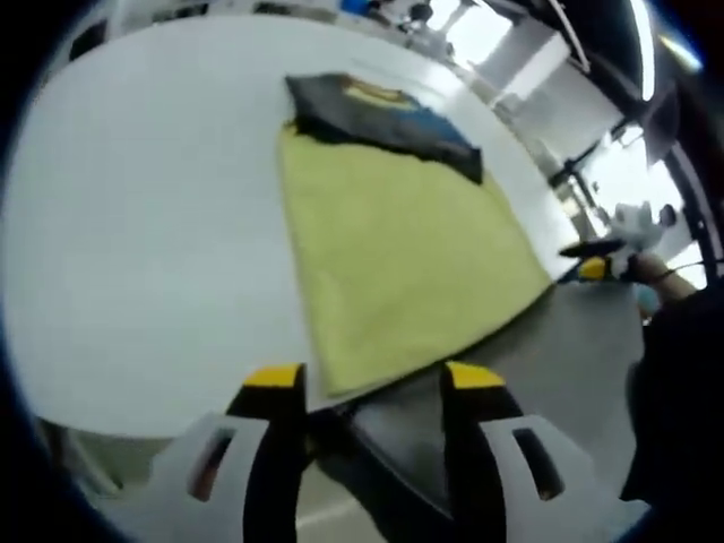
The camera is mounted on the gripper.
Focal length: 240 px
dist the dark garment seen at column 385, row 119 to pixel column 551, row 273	38.4 centimetres
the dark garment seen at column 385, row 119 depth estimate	29.9 centimetres
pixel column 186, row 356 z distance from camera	10.2 centimetres
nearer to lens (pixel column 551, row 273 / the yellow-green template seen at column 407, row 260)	the yellow-green template seen at column 407, row 260
